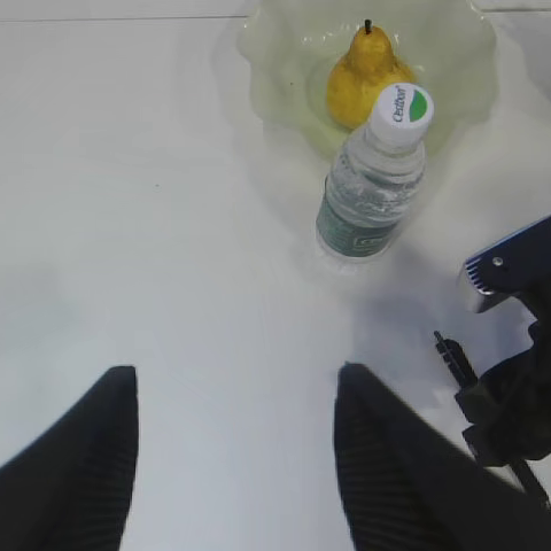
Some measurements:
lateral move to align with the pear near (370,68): right: 10.8 cm
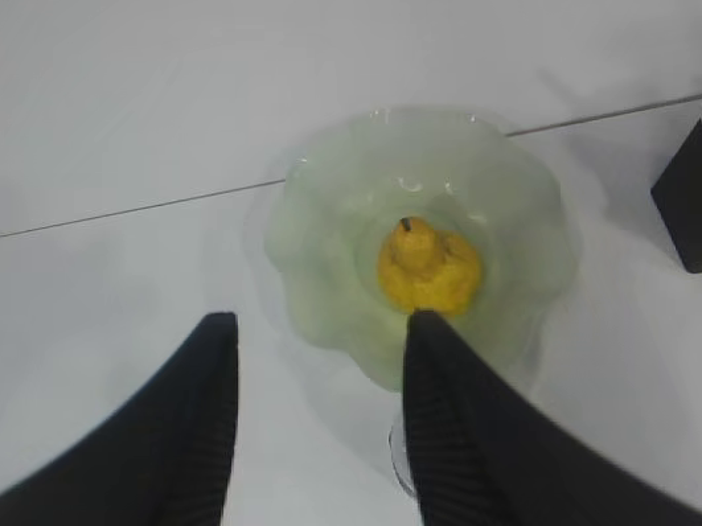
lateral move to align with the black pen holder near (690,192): right: 26.1 cm
